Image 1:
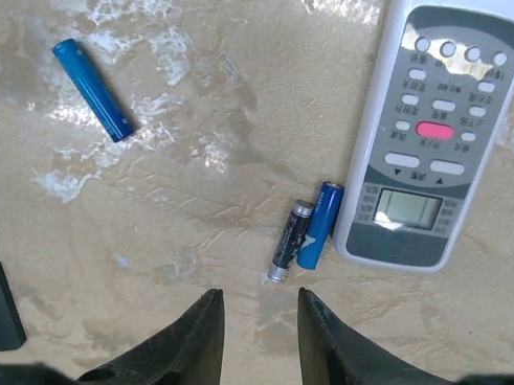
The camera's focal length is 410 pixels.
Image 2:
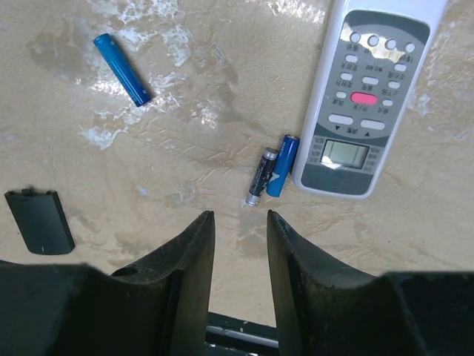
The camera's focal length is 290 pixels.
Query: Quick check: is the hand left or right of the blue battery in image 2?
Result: right
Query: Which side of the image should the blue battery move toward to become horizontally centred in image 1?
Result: right
